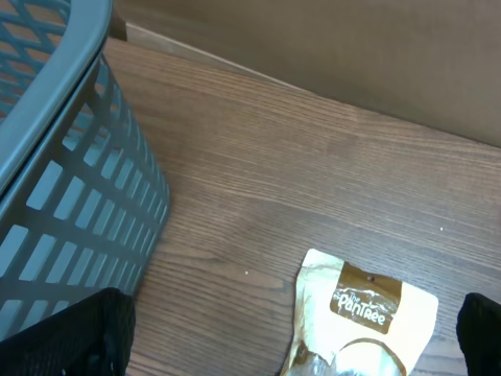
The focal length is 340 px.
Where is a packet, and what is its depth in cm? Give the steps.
Pixel: (364, 316)
Endpoints: (295, 312), (431, 335)
Apparent span = √((431 - 295)² + (335 - 312)²) = 138 px
Actual span ≈ 14.8 cm
Distance = focal length · actual span / apparent span = 340 · 14.8 / 138 = 36.5 cm
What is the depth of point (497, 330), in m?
0.078
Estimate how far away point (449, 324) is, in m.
0.376
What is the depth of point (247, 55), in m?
0.487
